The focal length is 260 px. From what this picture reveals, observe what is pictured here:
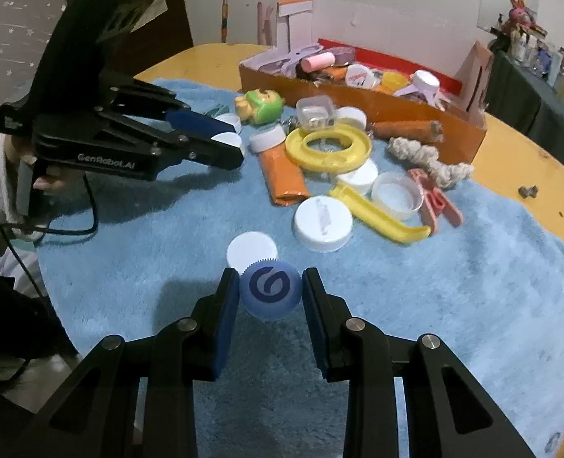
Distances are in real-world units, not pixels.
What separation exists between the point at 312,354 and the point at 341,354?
0.203 feet

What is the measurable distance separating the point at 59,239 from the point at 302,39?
1.418 ft

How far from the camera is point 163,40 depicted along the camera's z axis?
1.191 meters

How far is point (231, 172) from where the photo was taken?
20.7 centimetres

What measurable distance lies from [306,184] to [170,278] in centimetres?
12.0

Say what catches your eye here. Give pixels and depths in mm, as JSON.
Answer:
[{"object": "blue cap", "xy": [269, 290], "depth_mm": 117}]

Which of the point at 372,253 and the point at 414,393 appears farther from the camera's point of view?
the point at 372,253

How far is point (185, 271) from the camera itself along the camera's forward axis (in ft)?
0.517

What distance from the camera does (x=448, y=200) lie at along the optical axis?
6.59 inches

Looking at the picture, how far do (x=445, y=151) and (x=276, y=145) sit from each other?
0.524ft

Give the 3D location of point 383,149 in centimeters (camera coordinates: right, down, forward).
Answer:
(9.5, -7.2, 21.6)

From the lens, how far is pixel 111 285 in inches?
5.90

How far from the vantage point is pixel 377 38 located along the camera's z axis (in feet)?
0.984

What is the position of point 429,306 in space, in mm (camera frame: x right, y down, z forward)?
(93, 50, 136)

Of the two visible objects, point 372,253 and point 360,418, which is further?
point 372,253

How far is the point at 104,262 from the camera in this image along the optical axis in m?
0.160

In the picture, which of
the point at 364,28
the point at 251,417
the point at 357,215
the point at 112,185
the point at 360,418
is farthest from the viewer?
the point at 364,28

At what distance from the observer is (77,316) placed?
0.134 metres
